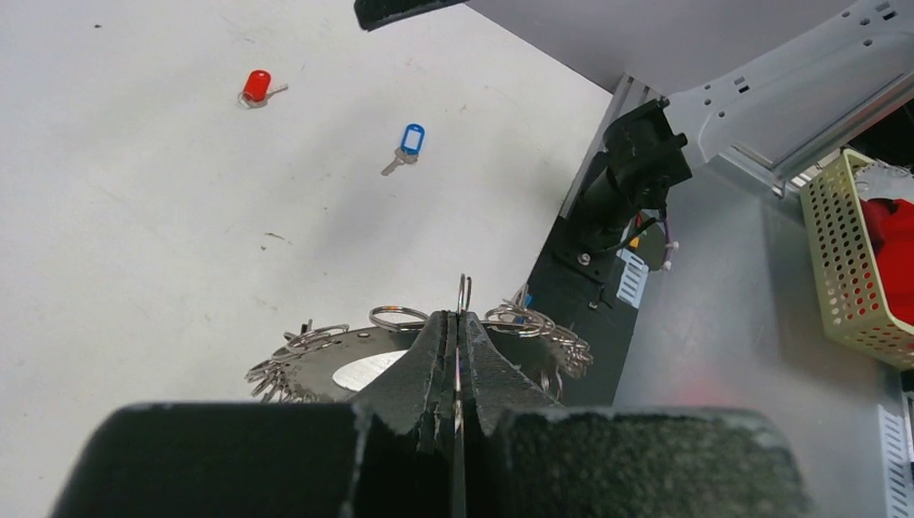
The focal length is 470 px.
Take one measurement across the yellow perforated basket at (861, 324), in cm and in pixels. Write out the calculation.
True size: about 27.4 cm
Opposite edges: (827, 166), (876, 357)
Apparent size = sqrt((876 - 827)^2 + (357 - 166)^2) = 197 px
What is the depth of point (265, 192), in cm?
44.7
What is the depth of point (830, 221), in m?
0.641
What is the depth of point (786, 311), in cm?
59.6
